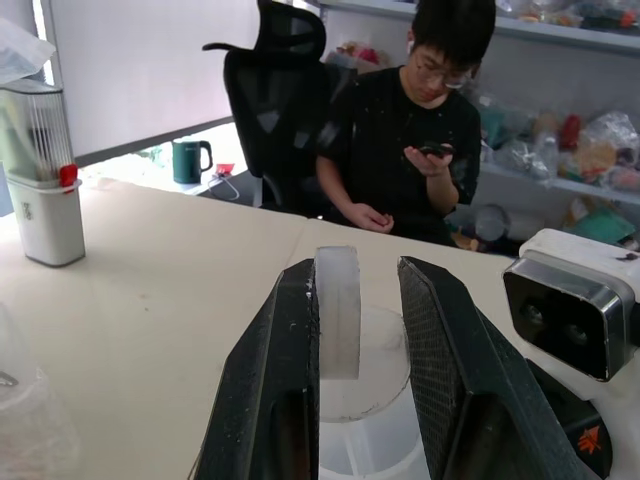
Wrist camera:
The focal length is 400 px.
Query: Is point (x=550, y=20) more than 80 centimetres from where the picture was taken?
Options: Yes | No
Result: Yes
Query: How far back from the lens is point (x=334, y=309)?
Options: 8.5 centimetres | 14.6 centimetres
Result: 8.5 centimetres
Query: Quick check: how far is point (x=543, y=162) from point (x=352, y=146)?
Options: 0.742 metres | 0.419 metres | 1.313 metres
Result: 0.742 metres
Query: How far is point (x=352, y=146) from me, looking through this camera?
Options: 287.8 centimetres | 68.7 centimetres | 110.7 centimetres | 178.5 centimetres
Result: 110.7 centimetres
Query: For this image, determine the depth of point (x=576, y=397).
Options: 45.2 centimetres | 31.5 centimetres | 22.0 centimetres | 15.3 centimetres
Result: 15.3 centimetres
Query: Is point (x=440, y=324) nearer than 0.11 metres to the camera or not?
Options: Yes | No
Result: Yes
